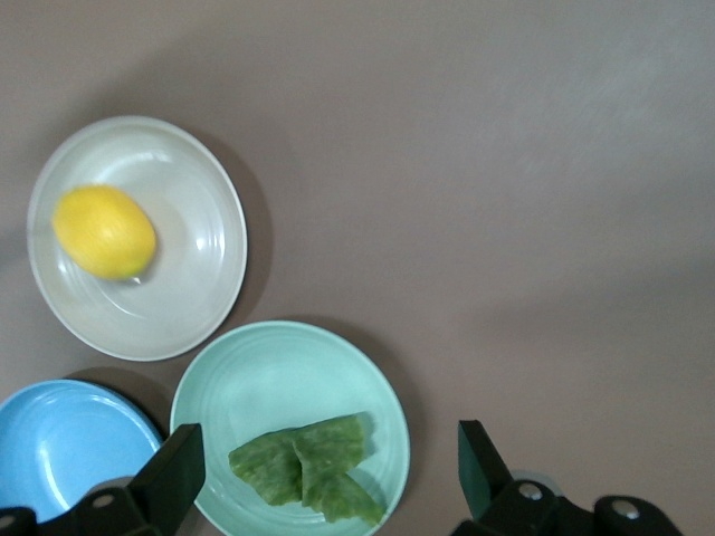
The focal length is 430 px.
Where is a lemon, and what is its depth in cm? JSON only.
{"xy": [104, 231], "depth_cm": 31.7}
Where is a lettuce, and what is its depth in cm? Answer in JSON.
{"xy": [307, 468], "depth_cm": 33.7}
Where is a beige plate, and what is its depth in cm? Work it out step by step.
Location: (191, 278)
Edges: (137, 116), (137, 361)
Span in pixels = 361 - 116 = 245 px
Physical span ≈ 19.8 cm
Distance = focal length * physical span / span in pixels = 430 * 19.8 / 245 = 34.8 cm
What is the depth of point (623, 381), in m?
0.317
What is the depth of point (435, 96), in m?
0.322
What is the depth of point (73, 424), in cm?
39.3
